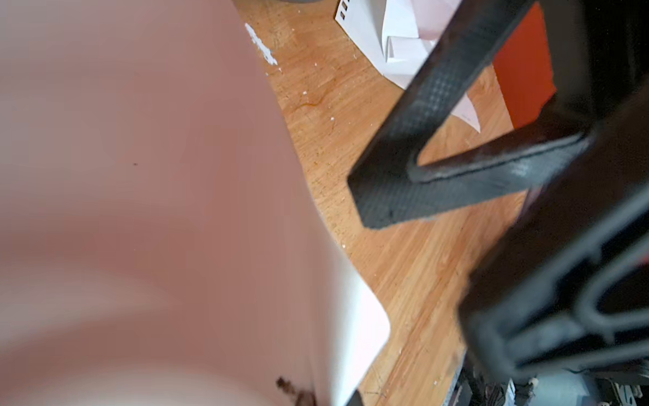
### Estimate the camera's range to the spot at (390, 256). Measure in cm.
about 28.6cm

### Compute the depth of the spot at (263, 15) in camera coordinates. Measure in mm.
about 227mm

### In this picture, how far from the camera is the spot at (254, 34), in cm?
about 22.0cm

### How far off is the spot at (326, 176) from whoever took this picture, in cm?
about 24.7cm

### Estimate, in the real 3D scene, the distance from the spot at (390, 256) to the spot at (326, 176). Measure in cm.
about 8.4cm

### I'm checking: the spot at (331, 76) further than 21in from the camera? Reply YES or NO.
NO

